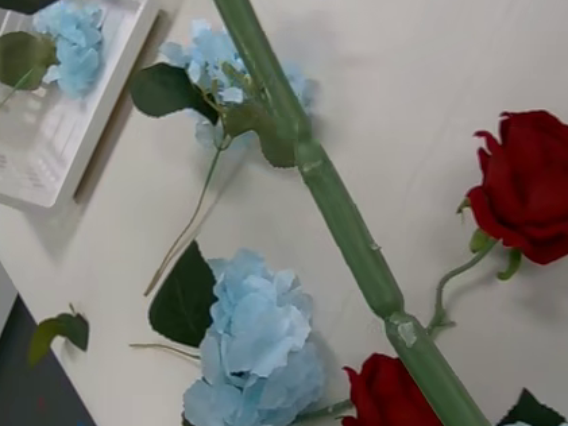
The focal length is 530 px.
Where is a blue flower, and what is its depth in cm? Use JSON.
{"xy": [78, 39], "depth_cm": 77.2}
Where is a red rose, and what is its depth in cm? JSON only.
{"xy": [540, 186], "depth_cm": 28.5}
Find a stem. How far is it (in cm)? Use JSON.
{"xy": [439, 318], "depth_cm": 37.2}
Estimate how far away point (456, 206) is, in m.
0.384
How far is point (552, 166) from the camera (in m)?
0.281
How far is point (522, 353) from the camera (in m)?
0.335
